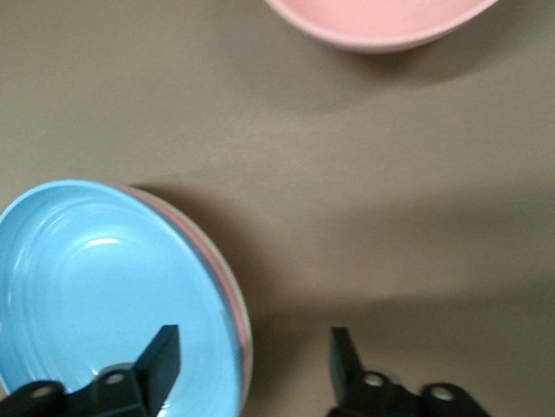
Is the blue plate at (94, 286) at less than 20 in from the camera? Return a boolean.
true
